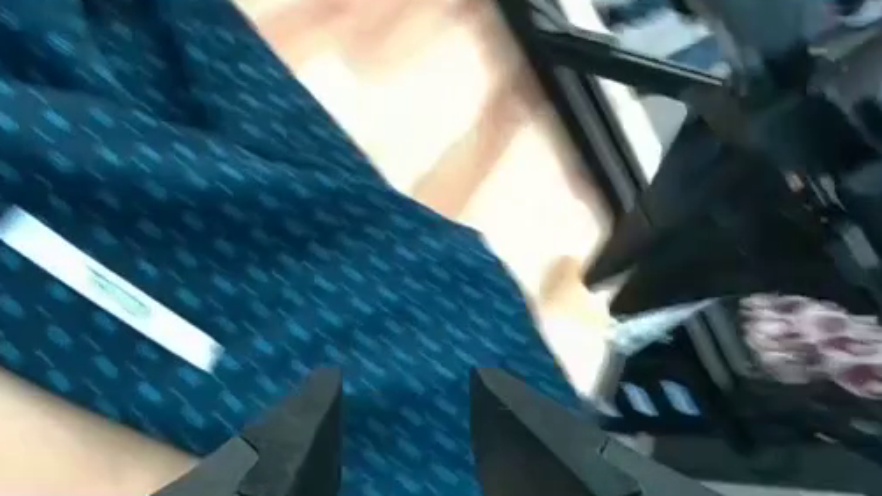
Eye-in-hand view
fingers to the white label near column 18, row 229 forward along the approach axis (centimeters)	9.3
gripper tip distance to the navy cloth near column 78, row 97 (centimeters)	17.0
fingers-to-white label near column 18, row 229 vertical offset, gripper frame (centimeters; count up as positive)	1.0
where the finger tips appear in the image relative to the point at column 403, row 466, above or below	above
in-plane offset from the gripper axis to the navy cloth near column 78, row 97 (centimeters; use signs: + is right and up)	-11.1, 5.3
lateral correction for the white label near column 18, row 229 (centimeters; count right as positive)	-12.8
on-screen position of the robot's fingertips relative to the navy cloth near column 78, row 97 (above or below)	below
